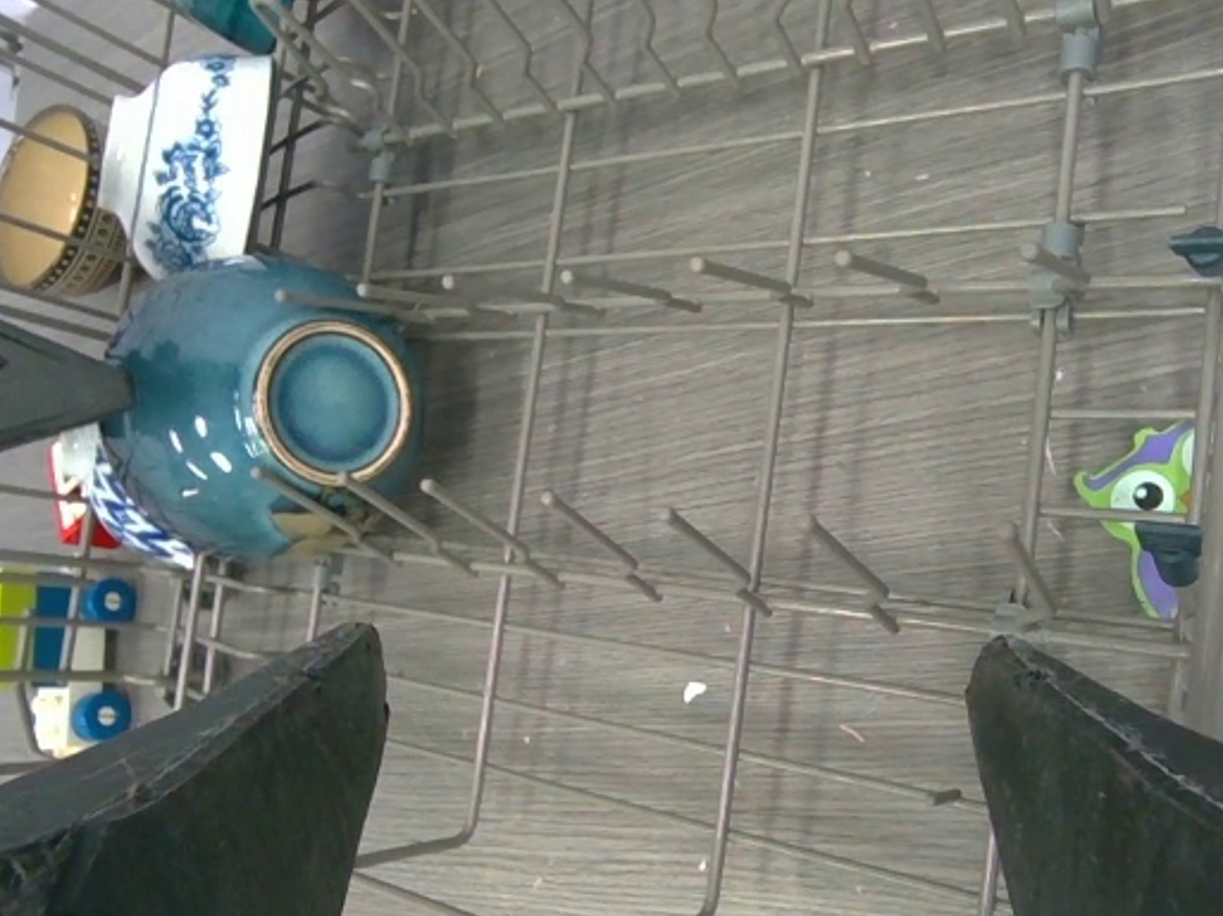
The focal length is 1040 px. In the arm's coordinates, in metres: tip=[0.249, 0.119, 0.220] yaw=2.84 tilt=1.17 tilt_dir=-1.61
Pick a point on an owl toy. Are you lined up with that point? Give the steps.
Owl toy: at (1140, 485)
Where the gripper would land if lowered vertically: (1040, 711)
Error right in the picture ≈ 0.038 m
Error up in the picture ≈ 0.062 m
Picture right, in the arm's axes = (cos(yaw), sin(yaw)) = (cos(2.84), sin(2.84)) = (-0.955, 0.297)
Picture up, in the arm's axes = (-sin(yaw), cos(yaw)) = (-0.297, -0.955)
Move = error right · picture right + error up · picture up = 0.038 · (-0.955, 0.297) + 0.062 · (-0.297, -0.955) = (-0.055, -0.048) m
Target = tip + move = (0.249, 0.119) + (-0.055, -0.048) = (0.194, 0.071) m
Distance to move = √((-0.055)² + (-0.048)²) = 0.073 m
Lined up (within 0.02 m)? 0.073 ≥ 0.02, so no
